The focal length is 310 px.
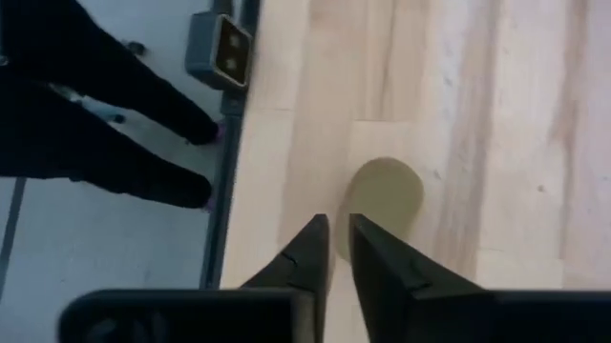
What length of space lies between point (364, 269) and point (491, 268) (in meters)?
0.156

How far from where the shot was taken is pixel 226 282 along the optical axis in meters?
0.255

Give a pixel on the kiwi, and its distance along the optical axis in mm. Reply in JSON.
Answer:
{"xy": [384, 194], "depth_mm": 182}

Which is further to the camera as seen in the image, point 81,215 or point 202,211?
point 81,215

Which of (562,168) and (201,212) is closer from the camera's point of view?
(562,168)

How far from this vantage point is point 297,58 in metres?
0.250

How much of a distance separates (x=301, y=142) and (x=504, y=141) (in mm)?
141

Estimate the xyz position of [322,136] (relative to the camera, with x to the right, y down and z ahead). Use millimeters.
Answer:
(12, -29, 238)

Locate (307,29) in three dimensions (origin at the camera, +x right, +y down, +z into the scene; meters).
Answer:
(0.001, -0.117, 0.248)

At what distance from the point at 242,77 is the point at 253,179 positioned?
0.083 m

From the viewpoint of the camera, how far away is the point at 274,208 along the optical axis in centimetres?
24.6

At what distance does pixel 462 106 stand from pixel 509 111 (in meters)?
0.028

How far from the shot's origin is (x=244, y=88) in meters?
0.252

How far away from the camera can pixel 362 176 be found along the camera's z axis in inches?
7.39

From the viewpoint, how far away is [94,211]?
54.14 inches

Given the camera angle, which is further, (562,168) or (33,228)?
(33,228)

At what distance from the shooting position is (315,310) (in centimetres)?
5.5

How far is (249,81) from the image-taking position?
26.1 cm
